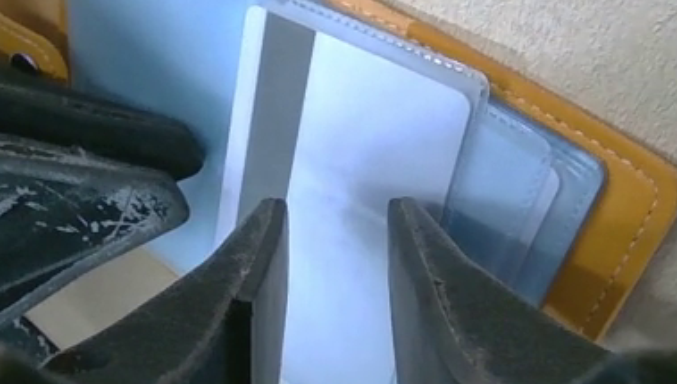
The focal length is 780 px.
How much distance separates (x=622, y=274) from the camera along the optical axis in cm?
13.3

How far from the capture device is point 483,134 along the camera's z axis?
137 mm

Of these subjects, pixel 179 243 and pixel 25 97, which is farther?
pixel 179 243

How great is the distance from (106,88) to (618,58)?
12.7 cm

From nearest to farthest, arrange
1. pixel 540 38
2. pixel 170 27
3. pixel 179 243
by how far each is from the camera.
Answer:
pixel 540 38 → pixel 170 27 → pixel 179 243

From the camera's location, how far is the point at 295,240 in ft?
0.574

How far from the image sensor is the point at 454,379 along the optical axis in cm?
7.0

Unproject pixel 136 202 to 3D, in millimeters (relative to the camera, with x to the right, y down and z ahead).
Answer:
(-44, 2, 172)

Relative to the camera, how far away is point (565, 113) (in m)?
0.133

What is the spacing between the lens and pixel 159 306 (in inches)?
3.72

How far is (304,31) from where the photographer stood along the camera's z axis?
15.3cm

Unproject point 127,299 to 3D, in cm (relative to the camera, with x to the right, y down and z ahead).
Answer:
(-6.8, 3.4, 25.6)

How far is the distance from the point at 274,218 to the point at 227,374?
52 millimetres

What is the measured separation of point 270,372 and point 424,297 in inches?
1.28

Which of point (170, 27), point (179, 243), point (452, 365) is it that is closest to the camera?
point (452, 365)

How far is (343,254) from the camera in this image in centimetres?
16.7

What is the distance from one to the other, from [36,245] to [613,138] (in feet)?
0.408

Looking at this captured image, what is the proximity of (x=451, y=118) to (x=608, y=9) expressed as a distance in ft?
0.107

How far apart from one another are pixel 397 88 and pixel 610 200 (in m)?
0.043

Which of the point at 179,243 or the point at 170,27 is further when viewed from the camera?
the point at 179,243

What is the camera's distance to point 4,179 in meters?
0.165

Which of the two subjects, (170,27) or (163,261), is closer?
(170,27)

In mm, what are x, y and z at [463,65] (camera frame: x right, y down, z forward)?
(23, -23, 140)
